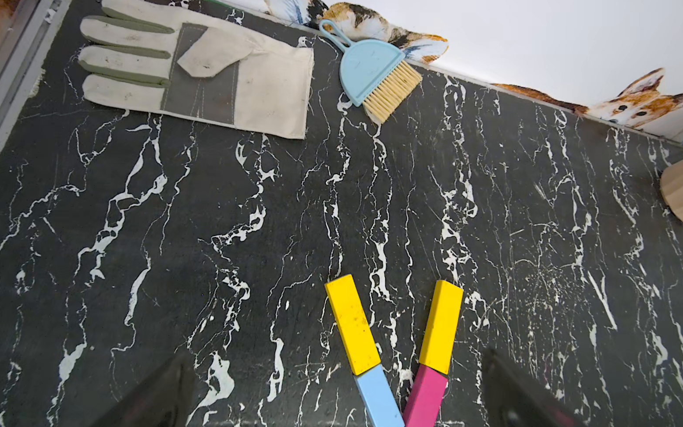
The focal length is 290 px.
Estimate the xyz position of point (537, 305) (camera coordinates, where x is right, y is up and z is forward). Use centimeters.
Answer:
(25.8, -11.3, 39.4)

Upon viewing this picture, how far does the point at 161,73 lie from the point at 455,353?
449mm

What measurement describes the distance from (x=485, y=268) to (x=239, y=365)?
0.309m

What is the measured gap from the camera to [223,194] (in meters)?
0.320

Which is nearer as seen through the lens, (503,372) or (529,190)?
(503,372)

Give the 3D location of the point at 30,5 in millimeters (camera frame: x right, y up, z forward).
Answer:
(-383, 240, 347)

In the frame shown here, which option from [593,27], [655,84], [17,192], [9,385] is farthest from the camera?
[655,84]

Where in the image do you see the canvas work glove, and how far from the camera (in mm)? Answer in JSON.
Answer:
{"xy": [201, 70], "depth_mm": 336}

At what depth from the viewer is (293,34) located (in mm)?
394

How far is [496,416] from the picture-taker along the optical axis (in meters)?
0.095

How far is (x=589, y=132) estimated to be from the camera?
1.664 feet

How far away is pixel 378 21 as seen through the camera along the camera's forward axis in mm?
415

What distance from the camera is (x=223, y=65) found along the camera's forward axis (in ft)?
1.135

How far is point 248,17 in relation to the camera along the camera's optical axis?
385mm

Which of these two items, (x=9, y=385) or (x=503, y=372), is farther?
(x=9, y=385)

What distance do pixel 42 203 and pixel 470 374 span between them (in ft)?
1.549

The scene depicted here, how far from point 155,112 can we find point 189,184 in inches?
3.40

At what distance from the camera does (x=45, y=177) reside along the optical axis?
11.01 inches
